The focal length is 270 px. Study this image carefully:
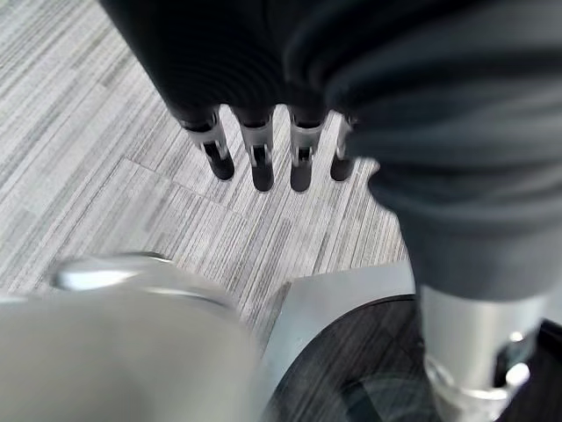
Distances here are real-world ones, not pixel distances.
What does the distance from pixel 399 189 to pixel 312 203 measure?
641 millimetres

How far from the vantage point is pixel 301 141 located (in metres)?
0.14

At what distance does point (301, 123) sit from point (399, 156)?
7.5 centimetres

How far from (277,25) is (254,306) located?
585 millimetres

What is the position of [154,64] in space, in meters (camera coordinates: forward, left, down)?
(0.072, 0.035, -0.042)

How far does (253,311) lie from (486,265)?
0.57 meters

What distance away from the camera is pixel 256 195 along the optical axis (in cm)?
65.4

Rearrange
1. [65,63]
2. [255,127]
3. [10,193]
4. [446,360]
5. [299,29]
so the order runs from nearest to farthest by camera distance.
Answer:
[299,29] → [446,360] → [255,127] → [10,193] → [65,63]

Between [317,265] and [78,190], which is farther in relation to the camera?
[317,265]

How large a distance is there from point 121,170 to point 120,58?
26.7 centimetres

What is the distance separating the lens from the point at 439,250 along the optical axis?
2.65 inches

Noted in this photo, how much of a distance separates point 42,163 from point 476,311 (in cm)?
68.0

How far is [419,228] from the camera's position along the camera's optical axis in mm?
68

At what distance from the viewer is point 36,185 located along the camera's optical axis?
49.8 centimetres

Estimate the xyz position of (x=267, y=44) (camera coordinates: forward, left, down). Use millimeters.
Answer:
(61, 5, -41)

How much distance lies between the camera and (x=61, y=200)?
50.6 centimetres

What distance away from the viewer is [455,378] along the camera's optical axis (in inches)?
3.54

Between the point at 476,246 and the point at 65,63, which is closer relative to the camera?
the point at 476,246

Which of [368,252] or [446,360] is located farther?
[368,252]

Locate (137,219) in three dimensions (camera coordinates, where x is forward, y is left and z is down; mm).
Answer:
(545, 297, -15)

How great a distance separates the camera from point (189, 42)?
0.06 meters

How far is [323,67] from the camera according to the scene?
59 mm

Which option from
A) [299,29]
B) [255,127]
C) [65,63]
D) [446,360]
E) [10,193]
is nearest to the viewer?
[299,29]
